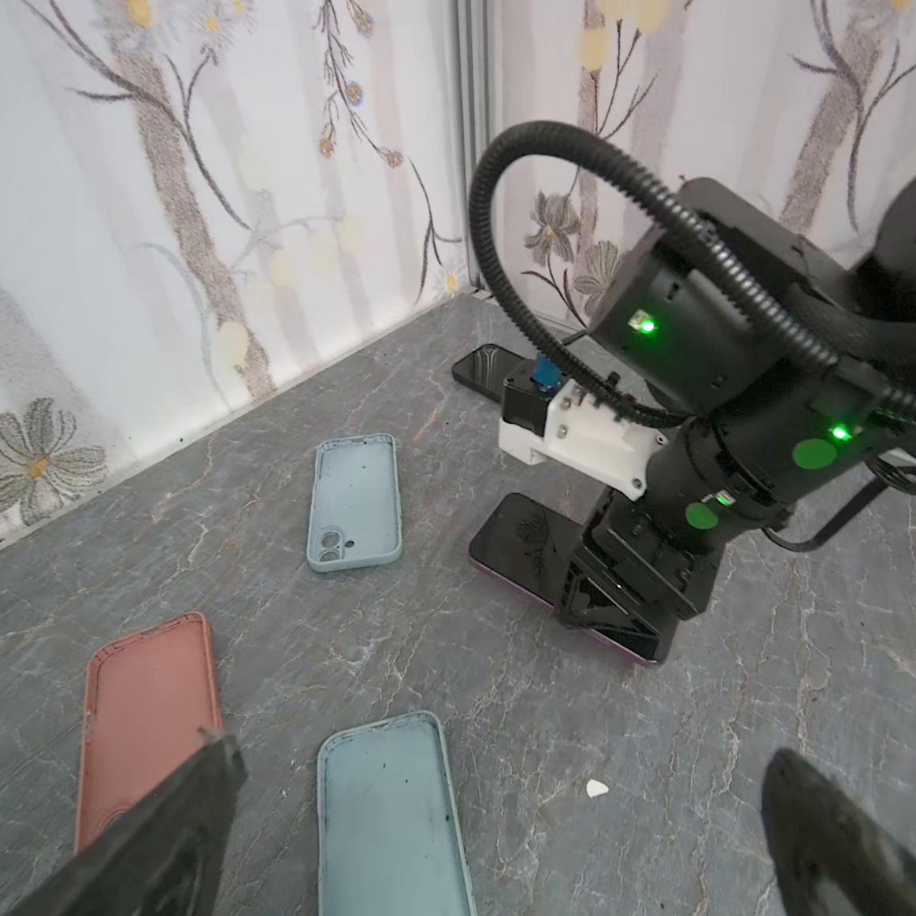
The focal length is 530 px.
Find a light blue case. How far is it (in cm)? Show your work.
Location: (391, 825)
Edges: (318, 828), (459, 827)
Size in pixels = √((459 - 318)² + (828 - 827)²) = 141 px
True size ≈ 7.8 cm
Distance = focal length × true size / size in pixels = 530 × 7.8 / 141 = 29.3 cm
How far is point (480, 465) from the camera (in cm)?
50.7
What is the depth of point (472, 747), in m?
0.323
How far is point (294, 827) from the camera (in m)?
0.294
